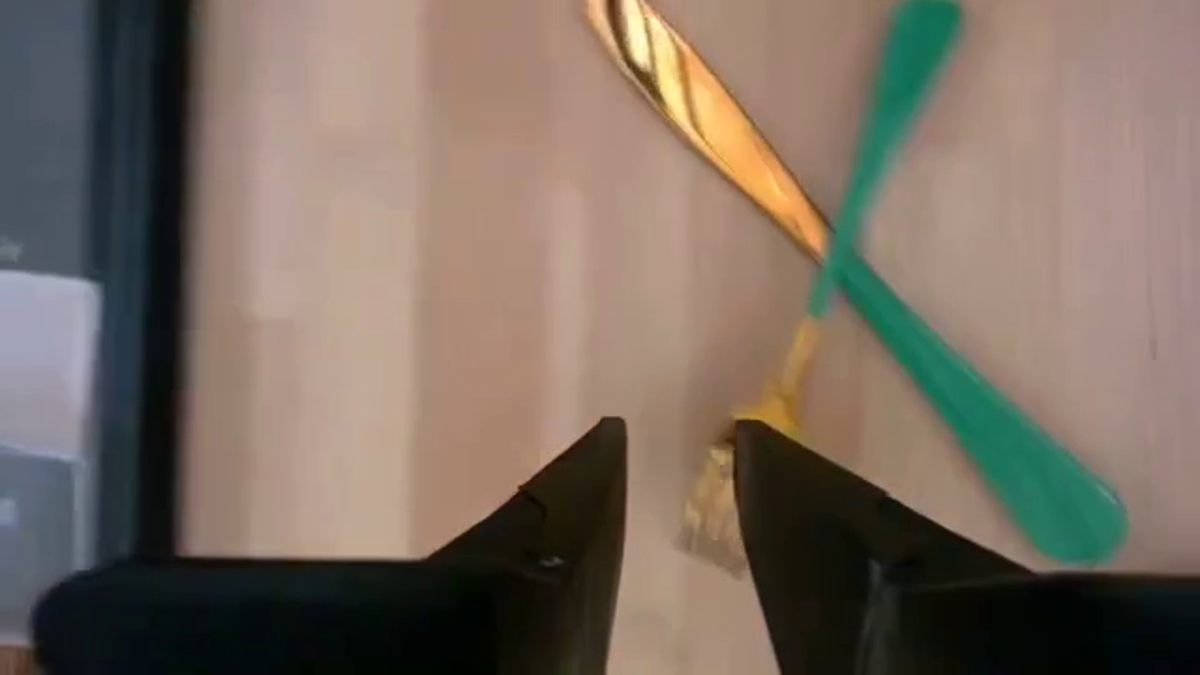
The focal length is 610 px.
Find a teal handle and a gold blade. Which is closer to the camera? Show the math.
Teal handle: at (1060, 503), depth ≈ 15.7 cm
Gold blade: at (660, 64), depth ≈ 19.0 cm
Compare the depths: 15.7 < 19.0
Answer: teal handle
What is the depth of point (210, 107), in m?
0.24
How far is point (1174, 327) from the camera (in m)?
0.15
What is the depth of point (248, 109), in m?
0.23
